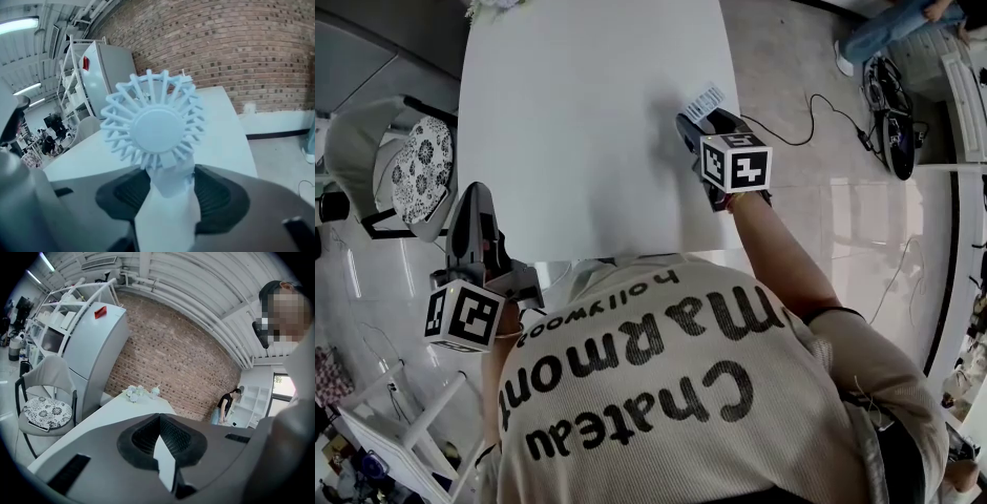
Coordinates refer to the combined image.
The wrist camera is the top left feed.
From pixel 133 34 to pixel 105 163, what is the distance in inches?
63.50

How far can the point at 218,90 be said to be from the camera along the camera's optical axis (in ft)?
1.938

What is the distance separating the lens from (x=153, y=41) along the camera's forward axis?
940 millimetres

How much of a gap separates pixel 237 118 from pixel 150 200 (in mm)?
285

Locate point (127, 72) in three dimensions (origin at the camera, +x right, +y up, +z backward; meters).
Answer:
(-0.401, 0.669, -1.089)

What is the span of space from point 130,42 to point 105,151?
1.555 metres

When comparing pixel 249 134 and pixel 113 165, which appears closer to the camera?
pixel 113 165

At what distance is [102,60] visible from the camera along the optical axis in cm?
78.8

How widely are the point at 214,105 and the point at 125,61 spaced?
1.209 metres

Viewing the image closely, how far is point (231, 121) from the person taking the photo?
0.209 metres

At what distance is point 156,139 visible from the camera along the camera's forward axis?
0.255 ft

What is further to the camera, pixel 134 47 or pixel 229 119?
pixel 134 47

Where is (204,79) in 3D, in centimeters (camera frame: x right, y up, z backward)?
(51.8, 52.4, -89.7)

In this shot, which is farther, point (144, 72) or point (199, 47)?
point (144, 72)

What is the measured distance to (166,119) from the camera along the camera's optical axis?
7.2cm

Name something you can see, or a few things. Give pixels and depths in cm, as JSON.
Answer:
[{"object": "handheld fan", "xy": [153, 124], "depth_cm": 7.4}]

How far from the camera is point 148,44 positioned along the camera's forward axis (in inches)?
39.03

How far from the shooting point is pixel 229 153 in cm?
13.5
